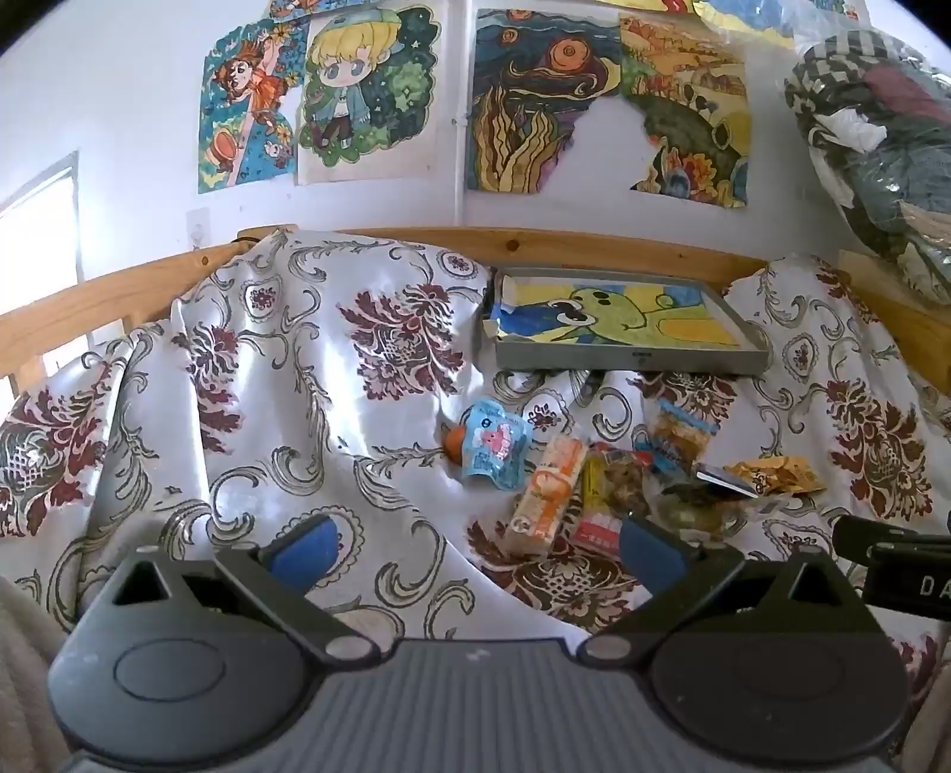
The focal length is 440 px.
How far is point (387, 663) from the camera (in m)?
0.056
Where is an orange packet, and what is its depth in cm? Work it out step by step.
Location: (544, 496)
Edges: (525, 489), (567, 506)
Apparent size = √((567 - 525)² + (506 - 489)²) = 45 px
Physical size ≈ 3.6 cm
Depth = focal length · physical size / apparent size = 440 · 3.6 / 45 = 35.2 cm
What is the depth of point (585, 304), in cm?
63.4
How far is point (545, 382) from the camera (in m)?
0.496
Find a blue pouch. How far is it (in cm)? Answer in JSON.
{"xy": [496, 446], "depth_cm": 39.1}
